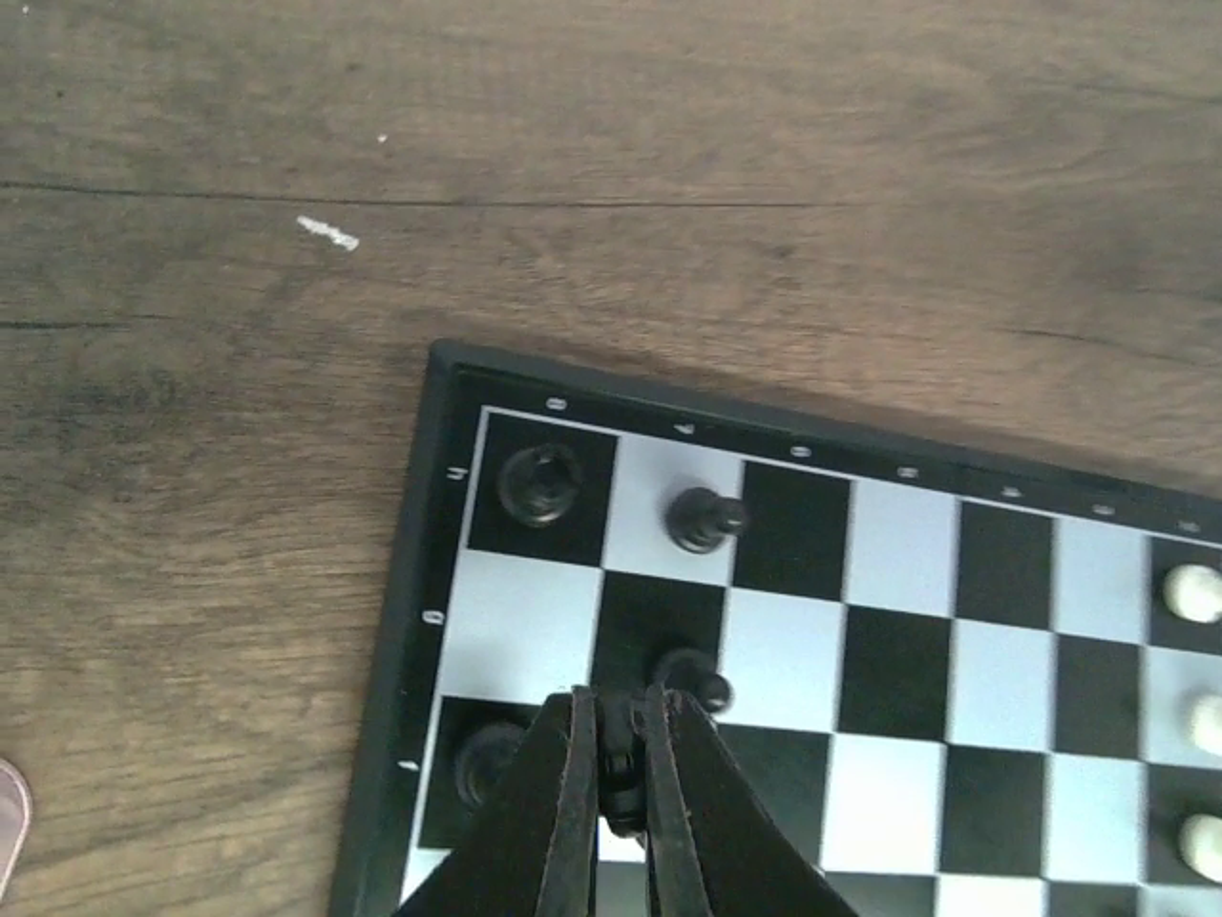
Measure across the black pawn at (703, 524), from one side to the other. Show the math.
Real span ≈ 1.4 cm
Edges: (694, 550), (715, 493)
Span in pixels = √((715 − 694)² + (550 − 493)²) = 61 px
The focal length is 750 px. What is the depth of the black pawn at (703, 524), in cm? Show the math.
Distance from the camera = focal length × real span / span in pixels = 750 × 1.4 / 61 = 17.2 cm
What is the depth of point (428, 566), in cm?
16.4
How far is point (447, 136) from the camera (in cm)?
19.5
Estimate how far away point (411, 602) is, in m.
0.16
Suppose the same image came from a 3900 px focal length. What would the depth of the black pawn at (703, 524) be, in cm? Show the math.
Distance from the camera = focal length × real span / span in pixels = 3900 × 1.4 / 61 = 89.5 cm
